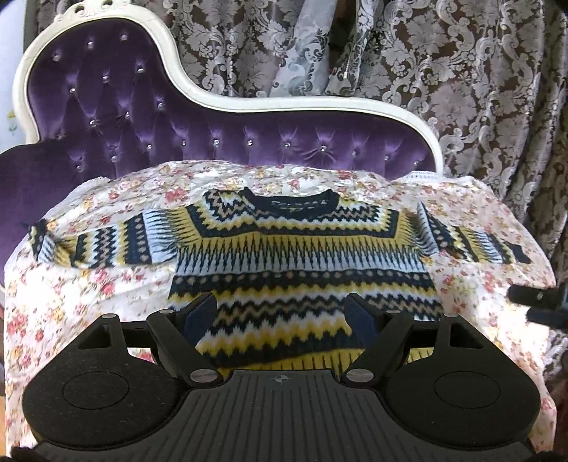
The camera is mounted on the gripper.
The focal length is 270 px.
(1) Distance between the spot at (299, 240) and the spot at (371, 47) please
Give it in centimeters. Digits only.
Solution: 53.3
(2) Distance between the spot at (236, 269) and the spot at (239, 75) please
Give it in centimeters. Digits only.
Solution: 57.3
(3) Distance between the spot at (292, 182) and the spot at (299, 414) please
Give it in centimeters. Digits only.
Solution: 54.3
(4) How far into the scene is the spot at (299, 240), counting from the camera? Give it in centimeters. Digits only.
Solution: 41.4
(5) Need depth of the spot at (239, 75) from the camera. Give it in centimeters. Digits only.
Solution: 63.6
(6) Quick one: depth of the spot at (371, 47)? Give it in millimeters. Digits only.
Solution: 511
